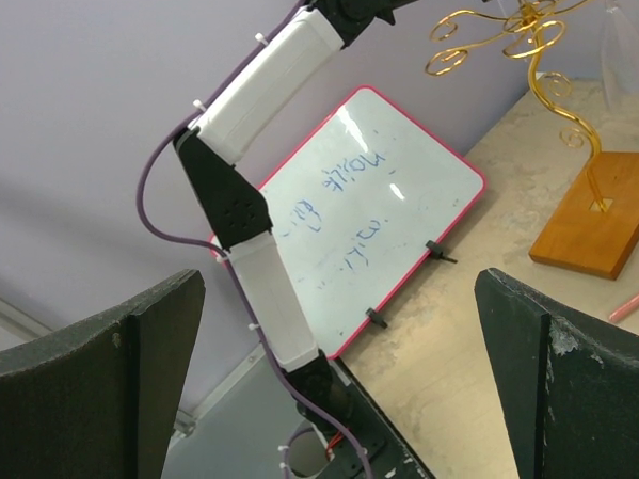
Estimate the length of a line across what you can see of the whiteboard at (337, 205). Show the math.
Physical size ~ 29.4 cm
Edges: (285, 160), (412, 271)
Apparent size = sqrt((412 - 285)**2 + (271 - 160)**2) = 169 px
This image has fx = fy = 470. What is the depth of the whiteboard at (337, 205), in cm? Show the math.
Depth = focal length * physical size / apparent size = 470 * 29.4 / 169 = 81.8 cm
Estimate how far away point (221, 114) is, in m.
0.462
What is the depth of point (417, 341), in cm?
70.9
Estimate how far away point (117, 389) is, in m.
0.094
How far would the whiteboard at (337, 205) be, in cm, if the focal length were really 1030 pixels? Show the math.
Depth = focal length * physical size / apparent size = 1030 * 29.4 / 169 = 179.2 cm
